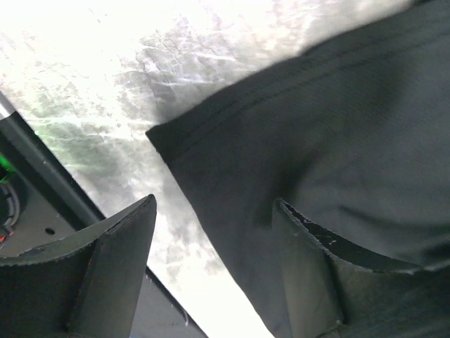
right of the claw: the black cloth at (336,132)? Answer in JSON. Answer: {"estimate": true}
What distance is the black cloth at (336,132) from the camera at? I need it in mm. No need to be exact. Answer in JSON. Answer: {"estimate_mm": 143}
